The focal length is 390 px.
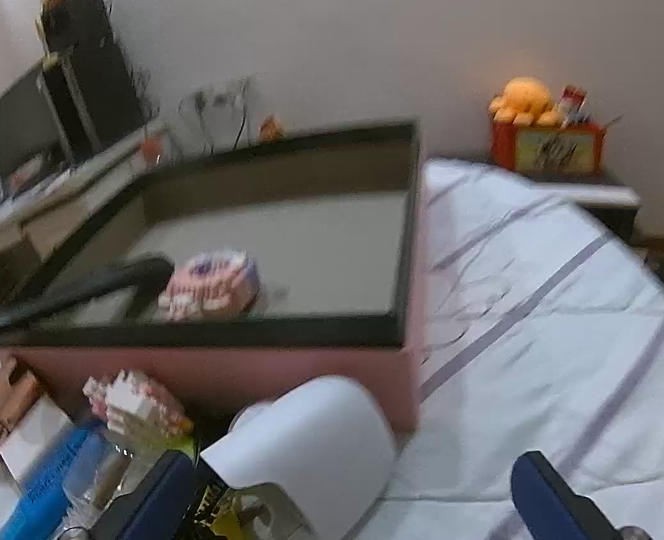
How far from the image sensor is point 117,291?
0.764 ft

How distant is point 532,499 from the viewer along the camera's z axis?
81mm

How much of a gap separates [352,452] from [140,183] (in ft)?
1.159

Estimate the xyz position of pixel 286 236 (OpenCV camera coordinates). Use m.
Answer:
(-0.033, -0.025, 0.283)

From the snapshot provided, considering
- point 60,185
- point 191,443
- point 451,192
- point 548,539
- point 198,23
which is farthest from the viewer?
point 198,23

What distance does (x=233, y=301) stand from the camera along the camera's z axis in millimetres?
205

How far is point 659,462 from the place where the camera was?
0.095 meters

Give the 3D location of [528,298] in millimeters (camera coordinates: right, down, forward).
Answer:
(100, 11, 183)

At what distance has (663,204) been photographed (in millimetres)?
1135

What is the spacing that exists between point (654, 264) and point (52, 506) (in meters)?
1.721

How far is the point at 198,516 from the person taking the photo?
95 millimetres

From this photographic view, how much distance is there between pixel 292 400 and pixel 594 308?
15.6 centimetres

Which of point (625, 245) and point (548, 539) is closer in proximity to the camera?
point (548, 539)

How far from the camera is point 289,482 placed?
96 mm

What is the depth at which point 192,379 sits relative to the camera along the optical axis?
0.145 m

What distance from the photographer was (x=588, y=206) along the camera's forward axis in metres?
0.872

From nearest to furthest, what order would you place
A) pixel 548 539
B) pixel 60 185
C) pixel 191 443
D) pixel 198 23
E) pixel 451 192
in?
pixel 548 539
pixel 191 443
pixel 451 192
pixel 60 185
pixel 198 23

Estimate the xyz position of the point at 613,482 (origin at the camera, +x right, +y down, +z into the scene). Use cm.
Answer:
(9.9, 6.9, 9.6)

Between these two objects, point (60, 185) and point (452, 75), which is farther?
point (452, 75)

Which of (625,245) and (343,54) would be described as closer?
(625,245)

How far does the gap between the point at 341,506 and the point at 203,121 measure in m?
1.384

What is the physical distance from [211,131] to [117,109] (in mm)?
346

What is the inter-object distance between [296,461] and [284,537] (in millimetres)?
31
